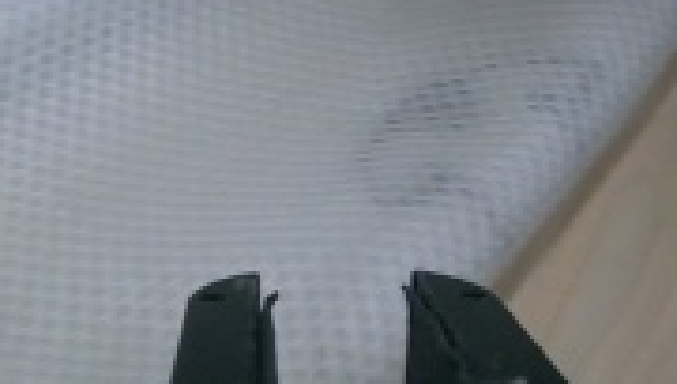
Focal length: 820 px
Query: How far does the spot at pixel 453,77 lie from the point of view of this shot?
1: 13.5 centimetres
2: 19.5 centimetres
3: 9.4 centimetres
Result: 2
Query: Tell me the distance from the viewpoint to the spot at pixel 479,231.
1: 10.3 centimetres
2: 16.1 centimetres
Result: 2
Query: Is the spot at pixel 400,246 or the spot at pixel 227,96 the nearer one?
1: the spot at pixel 400,246
2: the spot at pixel 227,96
Result: 1
Query: Range to the spot at pixel 163,340?
1: 31.0 centimetres
2: 64.3 centimetres
3: 133.5 centimetres
4: 14.9 centimetres
Result: 4
Query: is the spot at pixel 321,295 nearer to camera compared to the spot at pixel 607,24
1: Yes
2: No
Result: 1
Query: What's the as-the-crow-flies distance from the spot at pixel 400,246 to the spot at pixel 227,96?
1: 3.4 centimetres
2: 1.7 centimetres
3: 6.5 centimetres
Result: 3
Query: Q: distance between the spot at pixel 453,77 and the spot at pixel 163,340?
1: 9.2 centimetres
2: 25.6 centimetres
3: 15.3 centimetres
Result: 1
